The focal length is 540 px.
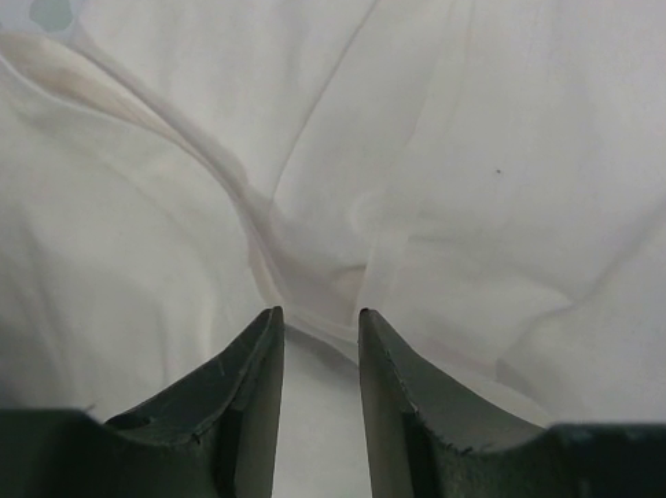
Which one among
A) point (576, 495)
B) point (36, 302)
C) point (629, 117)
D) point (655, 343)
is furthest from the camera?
point (36, 302)

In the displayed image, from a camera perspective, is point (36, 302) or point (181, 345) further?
point (36, 302)

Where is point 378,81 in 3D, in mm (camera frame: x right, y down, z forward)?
(15, -56, 181)

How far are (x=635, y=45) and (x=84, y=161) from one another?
0.18 metres

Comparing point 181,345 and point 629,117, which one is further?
point 181,345

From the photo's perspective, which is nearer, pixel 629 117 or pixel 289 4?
pixel 629 117

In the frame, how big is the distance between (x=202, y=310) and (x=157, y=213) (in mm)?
38

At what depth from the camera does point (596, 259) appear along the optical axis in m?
0.16

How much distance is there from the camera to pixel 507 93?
164 mm

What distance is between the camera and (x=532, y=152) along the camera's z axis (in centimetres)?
16.1

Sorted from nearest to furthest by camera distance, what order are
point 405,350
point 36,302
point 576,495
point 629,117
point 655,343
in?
point 576,495
point 405,350
point 629,117
point 655,343
point 36,302

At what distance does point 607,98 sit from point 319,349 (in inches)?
4.82

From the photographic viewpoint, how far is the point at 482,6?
0.552 ft

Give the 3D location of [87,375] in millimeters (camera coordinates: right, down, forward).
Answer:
(-97, 50, 210)

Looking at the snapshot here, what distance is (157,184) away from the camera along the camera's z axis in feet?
0.62

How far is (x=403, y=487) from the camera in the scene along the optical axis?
0.218ft

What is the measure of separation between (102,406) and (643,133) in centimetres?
21.2

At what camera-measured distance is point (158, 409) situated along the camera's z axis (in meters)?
0.08

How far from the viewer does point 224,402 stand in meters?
0.08

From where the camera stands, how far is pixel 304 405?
0.20 metres

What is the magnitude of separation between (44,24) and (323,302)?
0.15 meters

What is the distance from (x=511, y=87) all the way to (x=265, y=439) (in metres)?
0.12

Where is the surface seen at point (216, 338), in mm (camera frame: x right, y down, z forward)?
(-41, 31, 190)
